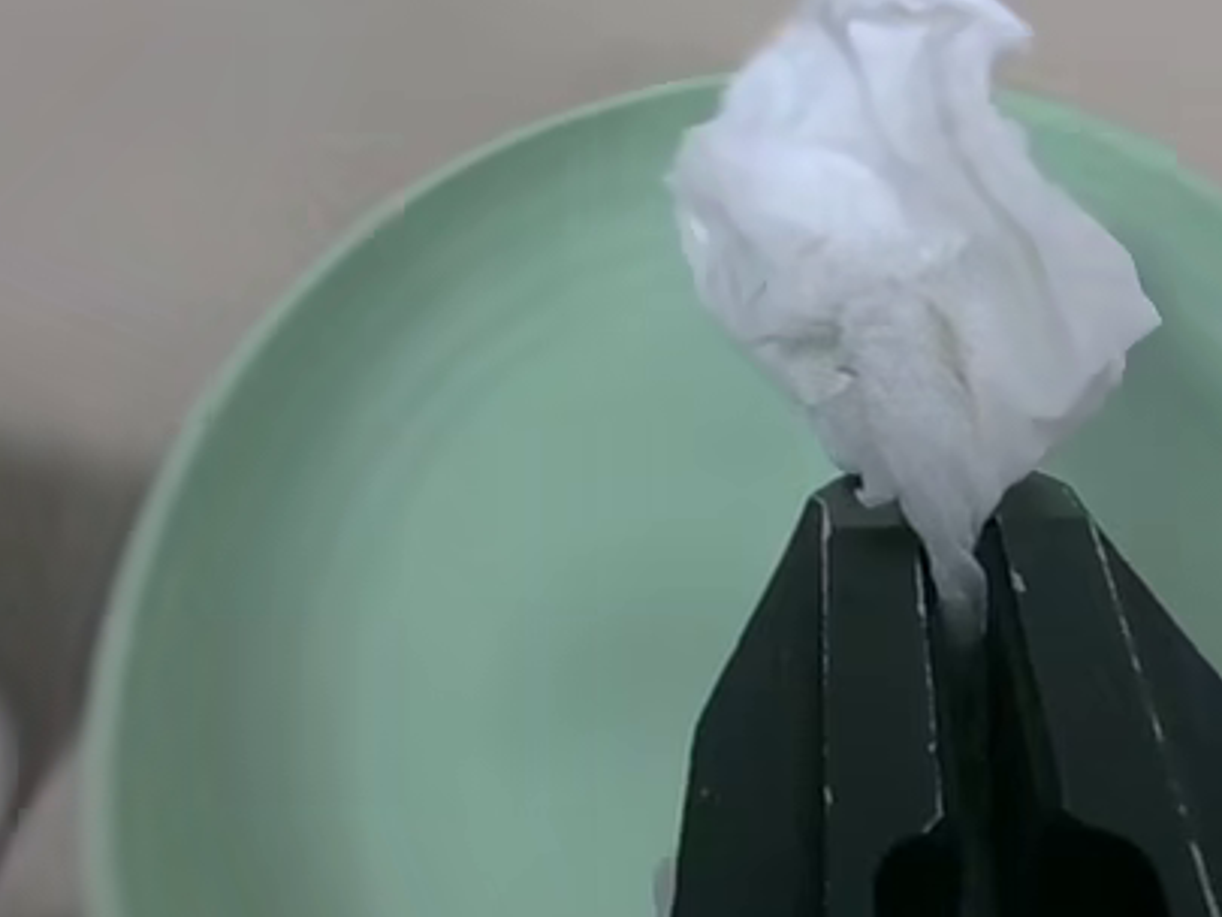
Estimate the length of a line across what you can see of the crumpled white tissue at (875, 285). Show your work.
Actual size: about 2.8 cm
Opposite edges: (770, 373), (1033, 156)
Apparent size = sqrt((1033 - 770)^2 + (373 - 156)^2) = 341 px
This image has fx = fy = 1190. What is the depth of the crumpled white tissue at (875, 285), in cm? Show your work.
Distance from the camera = focal length * actual size / apparent size = 1190 * 2.8 / 341 = 9.8 cm
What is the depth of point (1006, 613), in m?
0.076
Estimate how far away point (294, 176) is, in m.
0.181
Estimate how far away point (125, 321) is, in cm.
16.4
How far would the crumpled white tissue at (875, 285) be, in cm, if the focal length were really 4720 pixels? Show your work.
Distance from the camera = focal length * actual size / apparent size = 4720 * 2.8 / 341 = 38.8 cm
